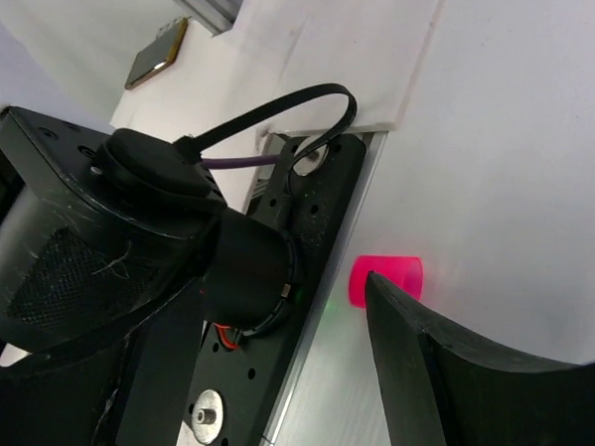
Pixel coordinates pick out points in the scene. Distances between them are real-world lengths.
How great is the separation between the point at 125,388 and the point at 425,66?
0.22m

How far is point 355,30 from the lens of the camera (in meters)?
0.28

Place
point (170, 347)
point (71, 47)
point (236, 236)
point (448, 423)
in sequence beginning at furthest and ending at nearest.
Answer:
1. point (71, 47)
2. point (236, 236)
3. point (170, 347)
4. point (448, 423)

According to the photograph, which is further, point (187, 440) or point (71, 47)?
point (71, 47)

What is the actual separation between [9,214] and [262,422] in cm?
15.3

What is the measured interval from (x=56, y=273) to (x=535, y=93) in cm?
20.5

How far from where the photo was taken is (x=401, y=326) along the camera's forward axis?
9.6 cm

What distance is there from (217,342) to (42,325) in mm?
122

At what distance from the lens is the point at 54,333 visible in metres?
0.14

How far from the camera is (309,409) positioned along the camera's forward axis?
7.54 inches

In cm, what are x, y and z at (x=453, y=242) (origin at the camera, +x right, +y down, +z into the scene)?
(6.9, 0.9, 17.2)

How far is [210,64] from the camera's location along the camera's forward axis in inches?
17.90

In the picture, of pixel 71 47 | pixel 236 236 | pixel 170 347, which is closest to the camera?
pixel 170 347

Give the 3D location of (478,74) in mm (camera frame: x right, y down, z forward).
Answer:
(91, -75, 198)

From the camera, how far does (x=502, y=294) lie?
5.90 inches

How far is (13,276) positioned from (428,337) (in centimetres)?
13.4

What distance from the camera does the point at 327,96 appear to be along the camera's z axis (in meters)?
0.28

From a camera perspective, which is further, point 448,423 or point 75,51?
point 75,51

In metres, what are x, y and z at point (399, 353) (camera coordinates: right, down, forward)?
(0.026, 0.033, 0.098)

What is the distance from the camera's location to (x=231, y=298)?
19.4 cm

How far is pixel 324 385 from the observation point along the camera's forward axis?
7.53 inches

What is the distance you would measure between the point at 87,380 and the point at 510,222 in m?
0.16

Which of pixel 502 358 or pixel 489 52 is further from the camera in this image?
pixel 489 52
